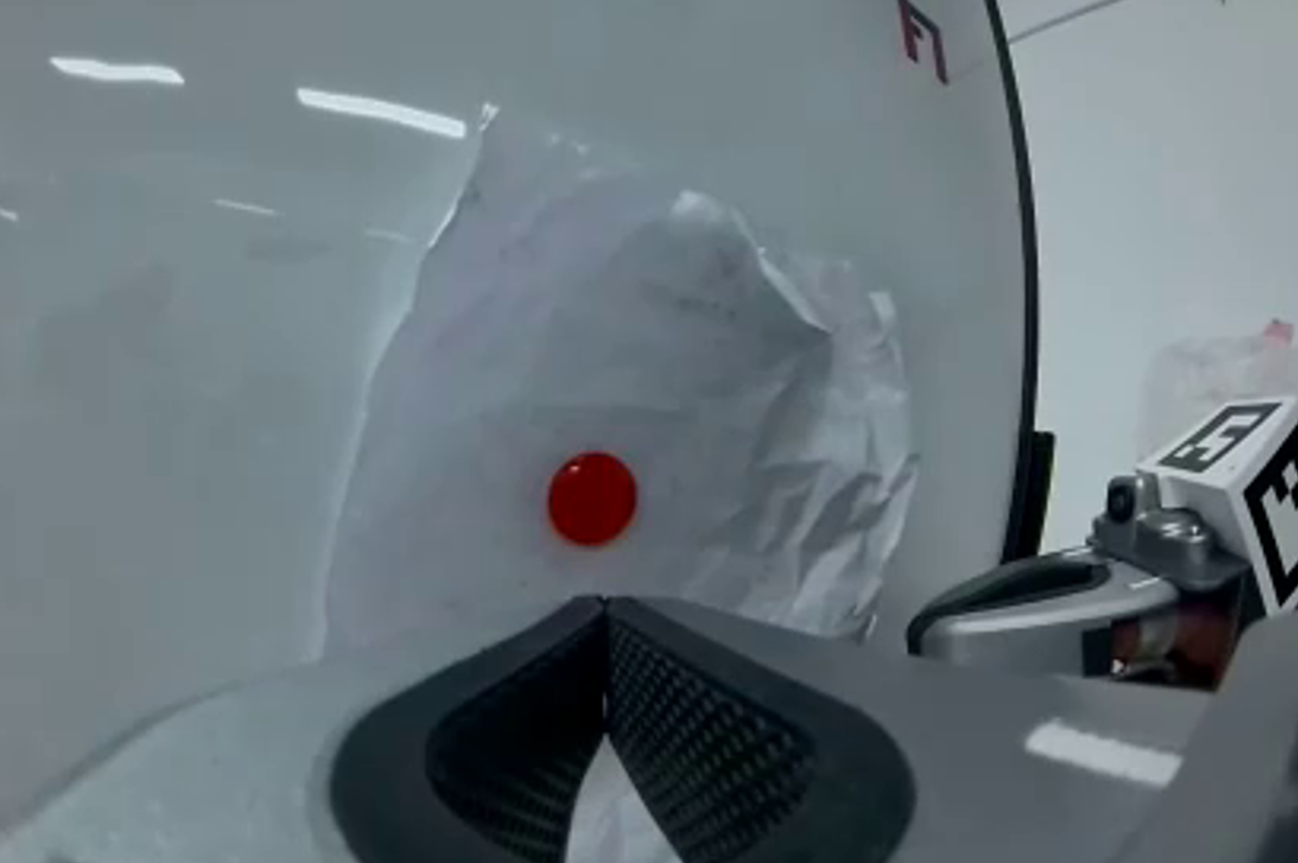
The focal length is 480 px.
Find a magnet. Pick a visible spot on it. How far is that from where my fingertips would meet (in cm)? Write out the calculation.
Where the fingertips would meet: at (635, 589), depth ~ 11.0 cm
Magnet: at (595, 499), depth ~ 15.3 cm
Ahead = object depth - fingertip depth = 15.3 - 11.0 = 4.3 cm
Right of the fingertips ~ -1.1 cm
Down from the fingertips ~ -1.1 cm
Total distance = sqrt(ahead**2 + right**2 + down**2) = sqrt(4.3**2 + (-1.1)**2 + (-1.1)**2) = 4.6 cm
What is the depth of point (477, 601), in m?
0.14
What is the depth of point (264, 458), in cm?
12.0
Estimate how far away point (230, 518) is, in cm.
11.5
